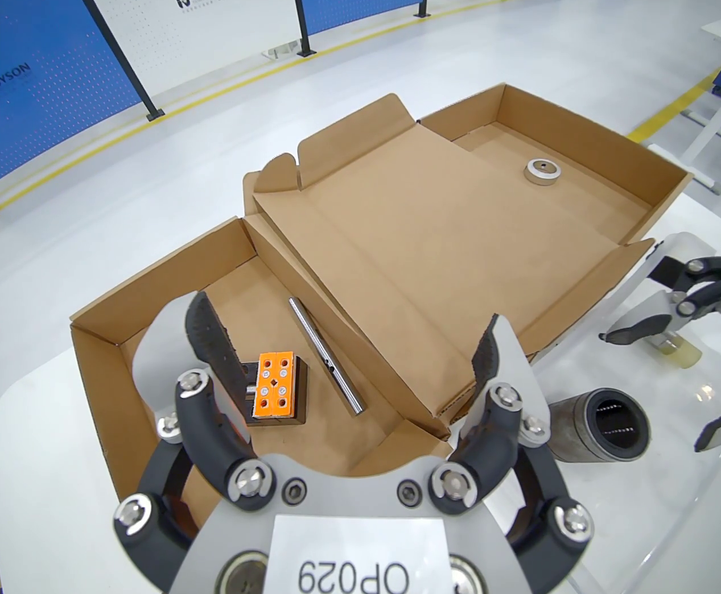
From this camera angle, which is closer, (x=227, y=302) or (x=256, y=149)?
(x=227, y=302)

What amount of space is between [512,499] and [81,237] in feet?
7.09

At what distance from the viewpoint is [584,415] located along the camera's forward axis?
191mm

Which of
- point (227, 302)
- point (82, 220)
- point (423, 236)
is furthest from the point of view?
point (82, 220)

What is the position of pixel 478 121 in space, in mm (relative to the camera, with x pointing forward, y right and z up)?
(492, 213, 317)

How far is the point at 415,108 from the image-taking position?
6.312 ft

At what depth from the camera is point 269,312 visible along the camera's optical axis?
326 mm

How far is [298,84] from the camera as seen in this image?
2217 millimetres

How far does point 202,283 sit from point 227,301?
41 mm

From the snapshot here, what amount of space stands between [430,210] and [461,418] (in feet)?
0.74

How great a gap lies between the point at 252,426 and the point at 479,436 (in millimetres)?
245

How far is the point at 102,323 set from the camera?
27.5 centimetres

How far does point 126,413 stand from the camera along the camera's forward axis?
244 millimetres

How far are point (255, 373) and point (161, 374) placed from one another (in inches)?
7.80

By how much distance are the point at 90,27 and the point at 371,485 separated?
9.988 ft

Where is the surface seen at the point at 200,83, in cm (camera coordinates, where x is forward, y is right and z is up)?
(228.7, -142.8, 191.3)

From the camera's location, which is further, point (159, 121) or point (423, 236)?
point (159, 121)

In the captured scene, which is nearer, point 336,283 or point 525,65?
point 336,283

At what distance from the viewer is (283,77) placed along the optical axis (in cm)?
231.5

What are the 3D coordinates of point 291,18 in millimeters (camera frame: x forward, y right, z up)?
(2341, -627, 2544)

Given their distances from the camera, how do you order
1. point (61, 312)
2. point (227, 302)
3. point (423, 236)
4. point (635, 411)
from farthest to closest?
1. point (61, 312)
2. point (227, 302)
3. point (423, 236)
4. point (635, 411)

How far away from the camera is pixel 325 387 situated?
0.28 m

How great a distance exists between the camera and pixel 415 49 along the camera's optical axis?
2501mm
